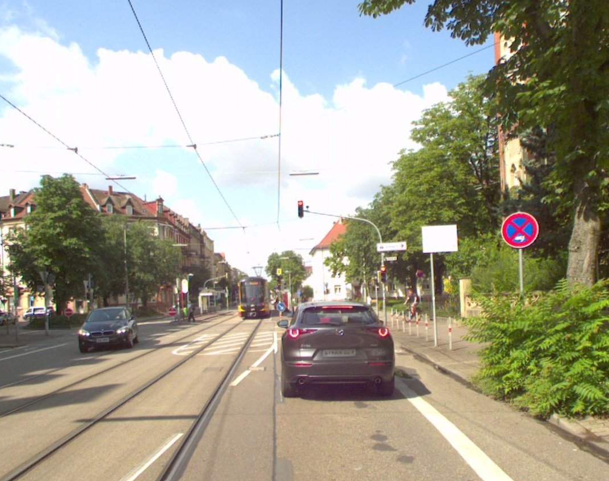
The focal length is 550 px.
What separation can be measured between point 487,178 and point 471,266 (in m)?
15.4

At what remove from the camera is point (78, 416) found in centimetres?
737

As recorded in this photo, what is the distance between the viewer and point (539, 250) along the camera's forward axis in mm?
15645

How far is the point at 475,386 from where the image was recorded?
9259 mm

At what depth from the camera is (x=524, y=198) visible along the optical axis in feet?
47.2

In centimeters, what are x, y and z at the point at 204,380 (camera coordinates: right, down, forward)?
(-194, 268, 1040)

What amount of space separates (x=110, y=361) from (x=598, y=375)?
1234cm

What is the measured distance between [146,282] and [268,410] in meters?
61.6

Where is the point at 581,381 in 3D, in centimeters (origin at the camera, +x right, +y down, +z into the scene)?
(339, 172, 662)

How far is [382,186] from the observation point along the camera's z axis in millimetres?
56089

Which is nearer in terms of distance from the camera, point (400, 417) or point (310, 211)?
point (400, 417)

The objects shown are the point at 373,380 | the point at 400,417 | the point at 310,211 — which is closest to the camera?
the point at 400,417

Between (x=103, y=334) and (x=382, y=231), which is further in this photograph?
(x=382, y=231)

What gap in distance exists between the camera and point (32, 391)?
1006 centimetres

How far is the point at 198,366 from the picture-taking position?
12.8 metres

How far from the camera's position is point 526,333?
810cm

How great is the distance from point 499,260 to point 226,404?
15.4 meters

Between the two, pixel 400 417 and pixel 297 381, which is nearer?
pixel 400 417

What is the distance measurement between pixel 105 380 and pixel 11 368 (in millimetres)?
5823

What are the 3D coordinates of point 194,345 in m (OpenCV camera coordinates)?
(-3.96, 3.76, 19.46)

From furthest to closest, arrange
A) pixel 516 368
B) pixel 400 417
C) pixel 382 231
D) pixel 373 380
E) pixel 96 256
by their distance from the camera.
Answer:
pixel 96 256 > pixel 382 231 > pixel 373 380 > pixel 516 368 > pixel 400 417

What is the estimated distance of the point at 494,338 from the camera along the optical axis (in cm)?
833

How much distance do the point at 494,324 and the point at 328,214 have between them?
2042cm
